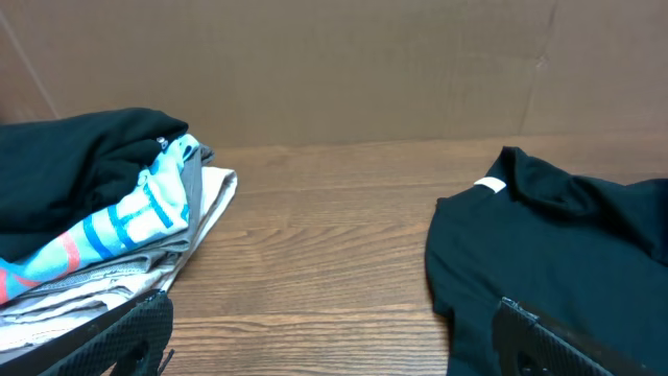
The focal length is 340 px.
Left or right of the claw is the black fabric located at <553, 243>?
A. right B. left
A
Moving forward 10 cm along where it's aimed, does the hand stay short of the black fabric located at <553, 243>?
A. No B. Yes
B
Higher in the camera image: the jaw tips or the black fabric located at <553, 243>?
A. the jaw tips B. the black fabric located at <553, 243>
B
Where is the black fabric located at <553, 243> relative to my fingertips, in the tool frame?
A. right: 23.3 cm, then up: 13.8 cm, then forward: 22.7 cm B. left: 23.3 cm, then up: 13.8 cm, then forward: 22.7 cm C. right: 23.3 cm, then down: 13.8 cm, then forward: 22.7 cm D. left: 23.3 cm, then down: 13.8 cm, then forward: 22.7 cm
C
